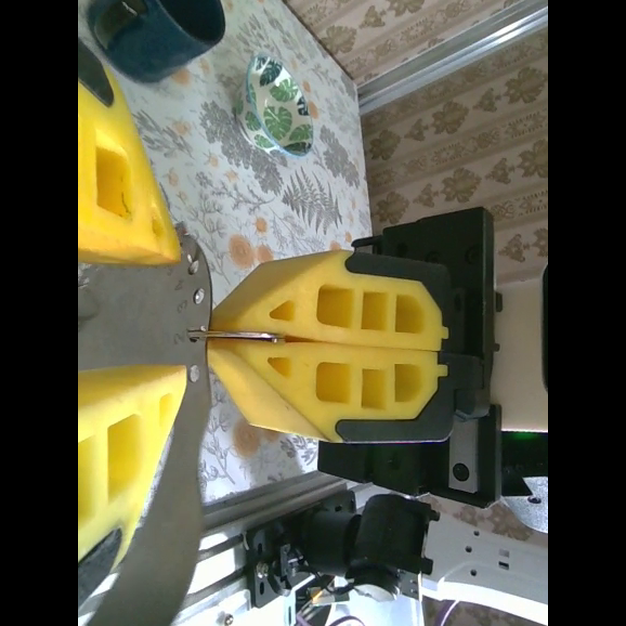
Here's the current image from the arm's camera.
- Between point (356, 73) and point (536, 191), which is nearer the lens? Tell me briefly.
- Point (536, 191).
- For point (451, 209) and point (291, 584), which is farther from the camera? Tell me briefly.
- Point (451, 209) sits farther back.
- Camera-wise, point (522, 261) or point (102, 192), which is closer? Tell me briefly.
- Point (102, 192) is the nearer one.
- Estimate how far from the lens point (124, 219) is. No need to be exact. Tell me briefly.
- It's 7 centimeters away.
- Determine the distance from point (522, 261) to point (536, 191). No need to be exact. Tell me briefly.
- It's about 12 centimeters.
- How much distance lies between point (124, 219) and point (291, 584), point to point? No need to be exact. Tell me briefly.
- Close to 47 centimeters.
